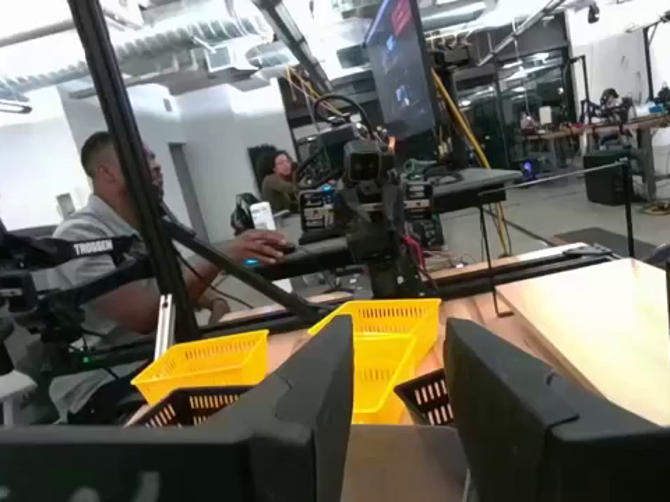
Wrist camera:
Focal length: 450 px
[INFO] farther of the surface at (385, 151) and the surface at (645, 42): The surface at (645, 42).
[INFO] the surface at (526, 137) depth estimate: 4.50 m.
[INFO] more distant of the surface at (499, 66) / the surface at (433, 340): The surface at (499, 66).
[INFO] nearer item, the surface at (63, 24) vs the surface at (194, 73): The surface at (63, 24).
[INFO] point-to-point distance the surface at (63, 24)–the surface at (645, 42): 4.92 m.
